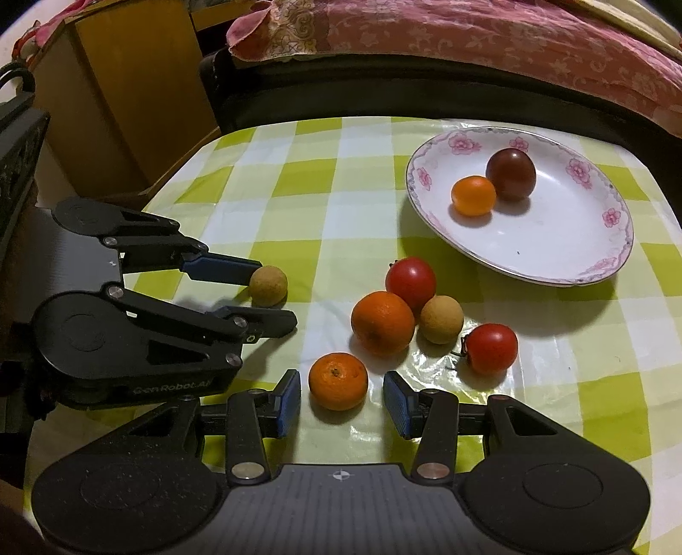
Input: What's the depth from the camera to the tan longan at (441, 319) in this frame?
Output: 16.6 cm.
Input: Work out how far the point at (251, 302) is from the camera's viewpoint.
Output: 21.2 cm.
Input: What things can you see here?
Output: There are two robot grippers, small orange citrus fruits, red tomatoes, tan round fruits, a flowered plate with an orange and a dark brown item on it, a checked tablecloth and a pink patterned cloth.
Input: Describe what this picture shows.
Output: Two black robot grippers are at work over a checked tablecloth with small round fruits on it, and a flowered plate holding two more items sits behind them.
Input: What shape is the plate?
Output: Round
